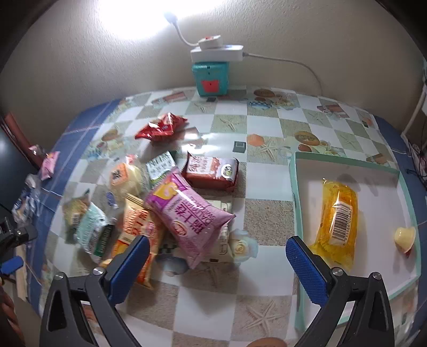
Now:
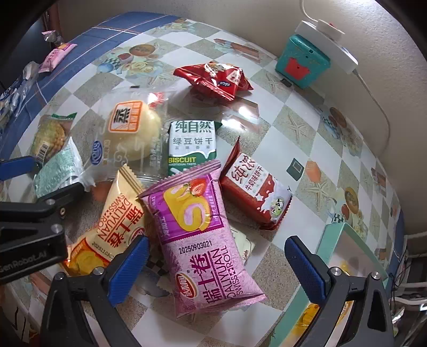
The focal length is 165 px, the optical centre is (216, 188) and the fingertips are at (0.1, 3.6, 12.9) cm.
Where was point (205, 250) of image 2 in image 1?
[180, 202]
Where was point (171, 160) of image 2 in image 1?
[153, 181]
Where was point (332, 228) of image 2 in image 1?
[291, 164]
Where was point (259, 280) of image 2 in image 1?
[252, 228]
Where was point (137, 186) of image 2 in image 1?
[139, 201]
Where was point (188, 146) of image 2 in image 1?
[160, 170]
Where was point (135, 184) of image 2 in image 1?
[137, 201]
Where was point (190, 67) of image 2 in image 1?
[142, 130]
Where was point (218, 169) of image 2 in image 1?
[177, 169]
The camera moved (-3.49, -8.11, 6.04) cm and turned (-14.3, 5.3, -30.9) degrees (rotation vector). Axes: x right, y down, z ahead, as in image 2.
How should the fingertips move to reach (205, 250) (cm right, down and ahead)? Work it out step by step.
In image 1: (180, 202)
Lens distortion: small
Without the rotation = (180, 202) rotated by (14.3, -5.3, 30.9) degrees = (172, 136)
Shift in y = 136 - 250 = -114 px
Pixels from centre = 136 - 188 = -52 px
Depth = (focal length * move down - pixels from centre * move ahead) / shift = (165 * (-8.11) - (-52) * 6.04) / (-114) = (-1338.15 - (-314.08)) / (-114) = -1024.07 / (-114) = 9.0 cm
Right of the camera ~ -0.7 cm
Down from the camera ~ 3.6 cm
From the fingertips = (right, down, depth) - fingertips = (-0.7, 3.6, 9.0) - (0.1, 3.6, 12.9) = (-0.8, 0.0, -3.9) cm
Is that point where the fingertips would close? maybe
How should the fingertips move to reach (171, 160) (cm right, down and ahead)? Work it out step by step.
In image 1: (153, 181)
Lens distortion: small
Without the rotation = (153, 181) rotated by (14.3, -5.3, 30.9) degrees = (156, 99)
Shift in y = 99 - 160 = -61 px
Pixels from centre = 99 - 188 = -89 px
Depth = (focal length * move down - pixels from centre * move ahead) / shift = (165 * (-8.11) - (-89) * 6.04) / (-61) = (-1338.15 - (-537.56)) / (-61) = -800.59 / (-61) = 13.1 cm
Right of the camera = (x - centre x) * depth / focal length = (171 - 216) * 13.1 / 165 = -3.6 cm
Down from the camera = (y - centre y) * depth / focal length = (160 - 188) * 13.1 / 165 = -2.2 cm
From the fingertips = (right, down, depth) - fingertips = (-3.6, -2.2, 13.1) - (0.1, 3.6, 12.9) = (-3.7, -5.8, 0.2) cm
Is that point where the fingertips would close? no
